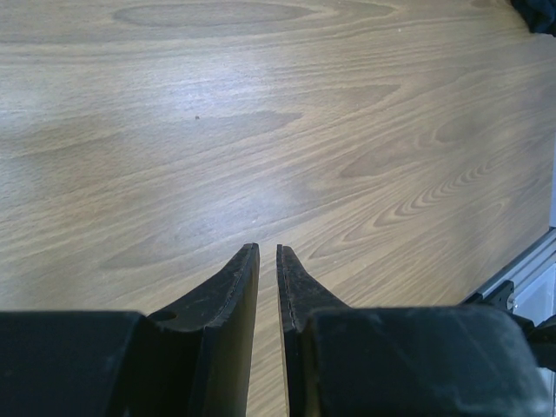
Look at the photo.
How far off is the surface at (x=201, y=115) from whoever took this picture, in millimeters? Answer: Its depth is about 243 mm.
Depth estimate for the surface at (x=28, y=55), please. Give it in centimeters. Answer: 18.4 cm from the camera.
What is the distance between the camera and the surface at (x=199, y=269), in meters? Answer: About 0.262 m from the camera.
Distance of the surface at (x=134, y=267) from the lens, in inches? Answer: Depth: 9.2 in.
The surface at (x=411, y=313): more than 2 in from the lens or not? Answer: no
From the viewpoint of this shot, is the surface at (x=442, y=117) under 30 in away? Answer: yes
